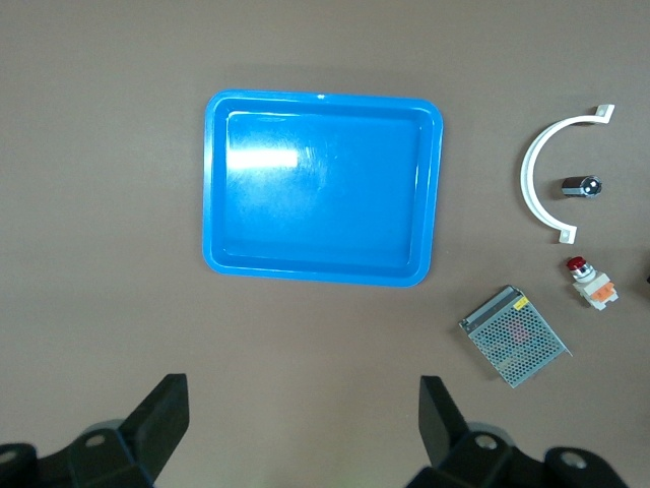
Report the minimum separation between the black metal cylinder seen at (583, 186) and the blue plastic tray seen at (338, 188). 17.9 cm.
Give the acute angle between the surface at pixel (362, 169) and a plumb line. 90°.
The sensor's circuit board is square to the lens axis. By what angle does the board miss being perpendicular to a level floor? 82°.
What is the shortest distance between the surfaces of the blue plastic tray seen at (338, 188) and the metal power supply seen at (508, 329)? 9.2 cm.
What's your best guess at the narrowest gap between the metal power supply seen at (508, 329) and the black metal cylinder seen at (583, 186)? 14.8 cm.
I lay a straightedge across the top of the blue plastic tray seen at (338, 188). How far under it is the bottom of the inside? 2.8 cm.
